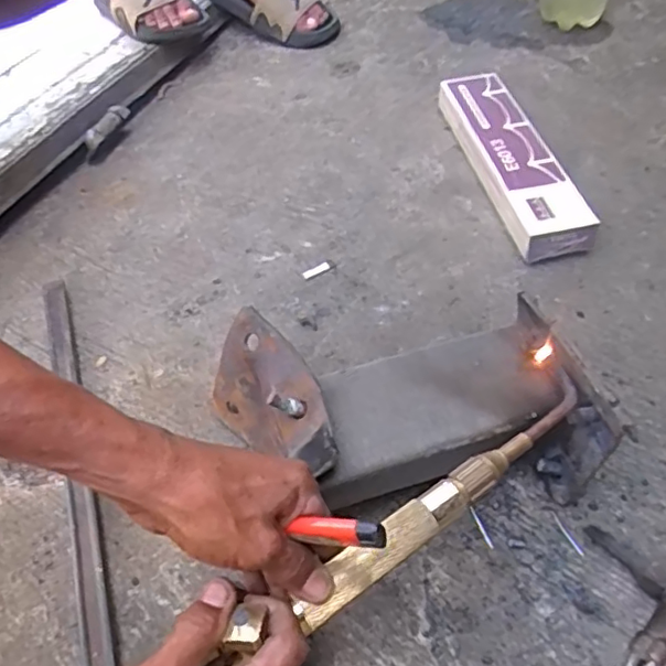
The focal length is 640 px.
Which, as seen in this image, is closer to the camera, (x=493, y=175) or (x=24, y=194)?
(x=493, y=175)

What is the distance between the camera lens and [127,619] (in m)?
0.512

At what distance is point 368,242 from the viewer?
747mm

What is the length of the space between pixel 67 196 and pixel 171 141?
0.557 ft

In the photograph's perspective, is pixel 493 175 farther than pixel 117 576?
Yes

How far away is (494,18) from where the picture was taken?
1.040 meters

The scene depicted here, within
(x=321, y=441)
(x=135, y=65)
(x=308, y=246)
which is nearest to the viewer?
(x=321, y=441)

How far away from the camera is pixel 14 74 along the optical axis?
1.037m

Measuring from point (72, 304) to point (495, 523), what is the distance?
0.515 meters

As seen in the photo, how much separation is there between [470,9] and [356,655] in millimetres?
1011

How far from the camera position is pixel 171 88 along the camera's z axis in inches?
41.52

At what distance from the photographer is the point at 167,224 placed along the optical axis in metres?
0.815

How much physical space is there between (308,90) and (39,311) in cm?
51.9

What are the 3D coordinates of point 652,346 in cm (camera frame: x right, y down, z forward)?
(32.1, 1.4, 64.4)

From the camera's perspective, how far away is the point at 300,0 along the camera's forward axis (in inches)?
42.49

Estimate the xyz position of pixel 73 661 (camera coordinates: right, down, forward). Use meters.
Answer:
(-0.200, 0.253, 0.494)

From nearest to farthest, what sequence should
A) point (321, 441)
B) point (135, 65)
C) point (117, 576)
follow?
point (321, 441) → point (117, 576) → point (135, 65)

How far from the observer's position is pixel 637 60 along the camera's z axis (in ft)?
3.038

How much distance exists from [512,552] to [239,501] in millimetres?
291

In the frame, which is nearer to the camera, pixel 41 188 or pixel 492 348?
pixel 492 348

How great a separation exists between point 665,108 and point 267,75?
59.8 cm

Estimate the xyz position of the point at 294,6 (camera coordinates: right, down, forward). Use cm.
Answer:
(-6.4, -54.7, 107.1)

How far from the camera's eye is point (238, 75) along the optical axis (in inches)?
42.20
